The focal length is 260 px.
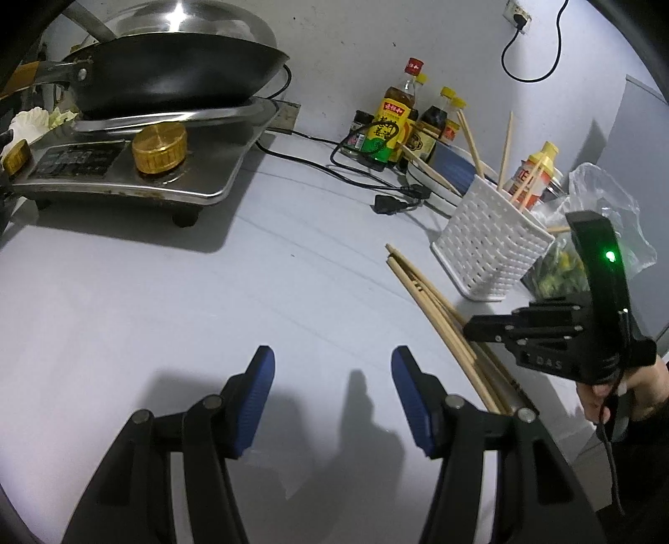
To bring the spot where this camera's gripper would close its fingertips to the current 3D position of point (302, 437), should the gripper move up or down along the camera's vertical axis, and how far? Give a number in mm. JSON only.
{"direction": "down", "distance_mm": 48}

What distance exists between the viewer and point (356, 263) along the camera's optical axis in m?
0.241

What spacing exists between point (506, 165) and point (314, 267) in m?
0.255

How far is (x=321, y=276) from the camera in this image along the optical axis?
214 millimetres

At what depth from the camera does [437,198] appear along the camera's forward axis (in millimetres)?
409

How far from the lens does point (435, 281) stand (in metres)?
0.265

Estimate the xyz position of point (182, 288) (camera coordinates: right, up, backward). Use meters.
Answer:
(-0.105, -0.003, -0.159)

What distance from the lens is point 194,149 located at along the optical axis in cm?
15.1

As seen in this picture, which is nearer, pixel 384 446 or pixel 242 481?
pixel 242 481

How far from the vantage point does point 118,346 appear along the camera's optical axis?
0.370 ft

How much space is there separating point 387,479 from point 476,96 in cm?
77.4

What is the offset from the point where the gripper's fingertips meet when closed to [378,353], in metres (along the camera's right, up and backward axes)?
(0.034, -0.014, -0.046)

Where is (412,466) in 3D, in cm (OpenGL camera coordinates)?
(4.9, -11.1, -12.2)

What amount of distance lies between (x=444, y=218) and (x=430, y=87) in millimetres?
357

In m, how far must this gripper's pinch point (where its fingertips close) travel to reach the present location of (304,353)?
0.034

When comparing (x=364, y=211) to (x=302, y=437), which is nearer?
(x=302, y=437)

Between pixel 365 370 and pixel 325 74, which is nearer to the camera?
pixel 365 370

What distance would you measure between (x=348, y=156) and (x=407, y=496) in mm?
557

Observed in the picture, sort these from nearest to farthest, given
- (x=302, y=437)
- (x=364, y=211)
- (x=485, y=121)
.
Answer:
(x=302, y=437), (x=364, y=211), (x=485, y=121)

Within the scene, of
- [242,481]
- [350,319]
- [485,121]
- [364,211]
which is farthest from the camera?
[485,121]

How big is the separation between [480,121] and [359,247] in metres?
0.608

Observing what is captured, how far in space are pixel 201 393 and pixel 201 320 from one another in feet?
0.162

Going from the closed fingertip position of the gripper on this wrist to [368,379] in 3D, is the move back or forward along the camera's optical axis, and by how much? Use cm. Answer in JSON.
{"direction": "forward", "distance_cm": 2.9}

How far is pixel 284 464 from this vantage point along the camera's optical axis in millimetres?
107

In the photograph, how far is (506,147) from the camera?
22.0 cm

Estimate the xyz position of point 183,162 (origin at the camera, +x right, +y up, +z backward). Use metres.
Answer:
(-0.101, 0.084, -0.140)

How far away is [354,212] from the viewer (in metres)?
0.316
